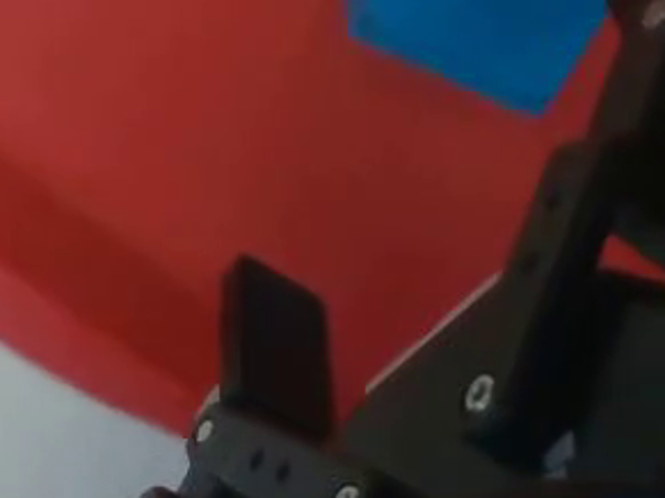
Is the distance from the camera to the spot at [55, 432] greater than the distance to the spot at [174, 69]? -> yep
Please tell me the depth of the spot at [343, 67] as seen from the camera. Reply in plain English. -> It's roughly 36.4 centimetres from the lens.
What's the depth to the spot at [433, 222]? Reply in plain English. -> Its depth is about 39.3 centimetres.
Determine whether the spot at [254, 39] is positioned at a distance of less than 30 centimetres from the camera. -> nope
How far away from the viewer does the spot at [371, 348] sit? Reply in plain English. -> It's roughly 41.6 centimetres from the lens.
